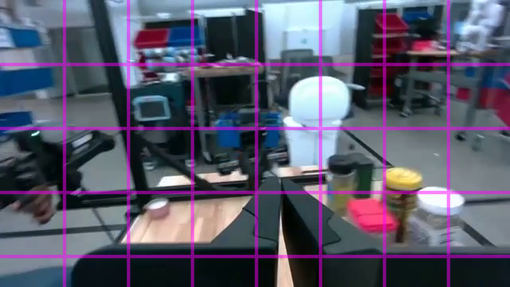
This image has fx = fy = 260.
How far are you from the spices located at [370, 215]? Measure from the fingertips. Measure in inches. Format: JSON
{"result_in": 10.7}
